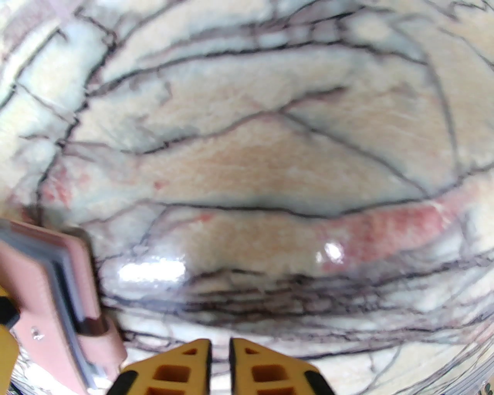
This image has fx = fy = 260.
lateral correction for the pink card holder located at [41, 332] (centimeters; use signs: + is right)	-9.0
L/R offset from the gripper to the marble located at [273, 173] (centimeters; count right as positive)	1.4
gripper-frame up/down to the pink card holder located at [41, 332] (centimeters; count down as positive)	1.3
forward TCP travel left to the marble located at [273, 173] (centimeters)	2.0
